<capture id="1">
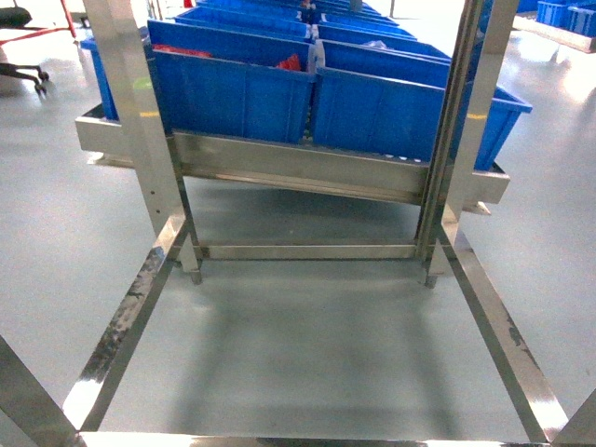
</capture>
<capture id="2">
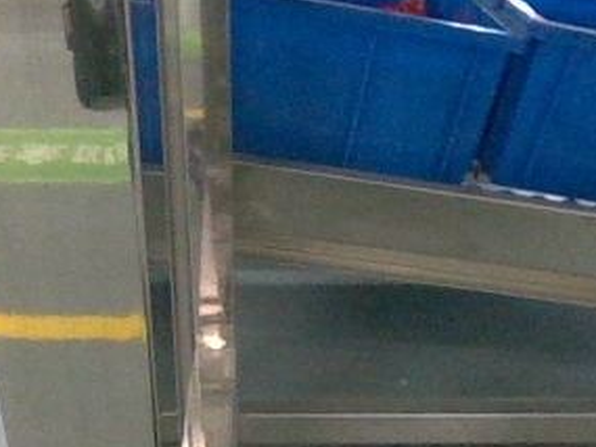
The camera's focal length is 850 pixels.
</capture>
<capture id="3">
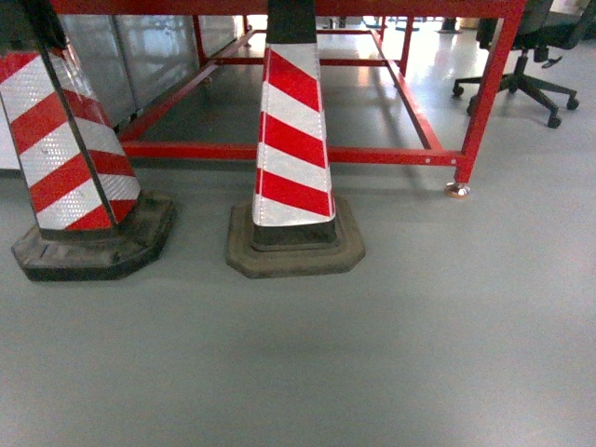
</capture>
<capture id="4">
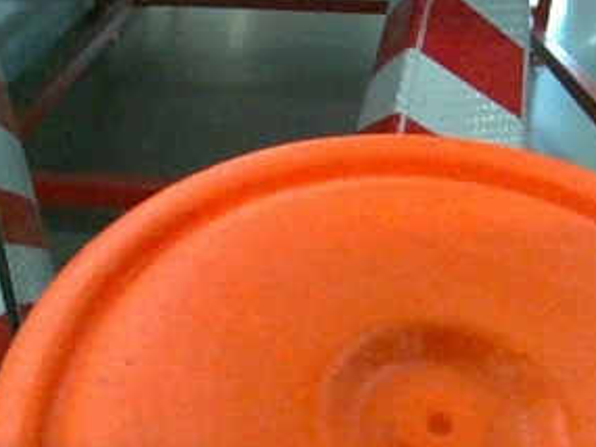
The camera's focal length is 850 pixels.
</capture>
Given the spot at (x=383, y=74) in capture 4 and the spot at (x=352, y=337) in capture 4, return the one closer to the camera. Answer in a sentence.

The spot at (x=352, y=337) in capture 4 is closer.

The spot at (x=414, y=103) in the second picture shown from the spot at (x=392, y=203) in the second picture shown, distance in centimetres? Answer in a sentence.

That's roughly 10.2 centimeters.

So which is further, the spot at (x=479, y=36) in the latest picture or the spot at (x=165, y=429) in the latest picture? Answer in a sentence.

I'd go with the spot at (x=479, y=36) in the latest picture.

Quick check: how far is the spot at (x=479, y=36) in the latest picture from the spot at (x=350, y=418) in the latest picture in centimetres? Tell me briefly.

About 79.7 centimeters.

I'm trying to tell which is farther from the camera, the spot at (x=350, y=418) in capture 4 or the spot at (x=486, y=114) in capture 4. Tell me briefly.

Farther: the spot at (x=486, y=114) in capture 4

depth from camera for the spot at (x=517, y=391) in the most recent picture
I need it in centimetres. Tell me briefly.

Close to 8.0 centimeters.

